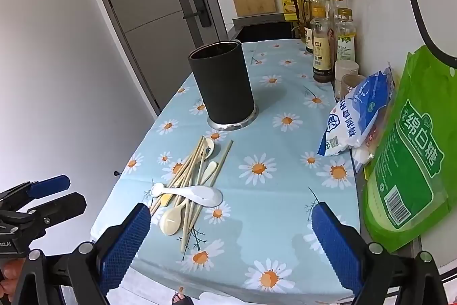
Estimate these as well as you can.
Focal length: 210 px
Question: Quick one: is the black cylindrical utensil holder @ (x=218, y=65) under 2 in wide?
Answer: No

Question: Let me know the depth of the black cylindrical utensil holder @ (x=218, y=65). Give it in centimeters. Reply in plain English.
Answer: Seen from the camera, the black cylindrical utensil holder @ (x=218, y=65) lies at a depth of 34.9 cm.

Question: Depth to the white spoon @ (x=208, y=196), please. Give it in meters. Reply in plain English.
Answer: From the lens, the white spoon @ (x=208, y=196) is about 0.318 m away.

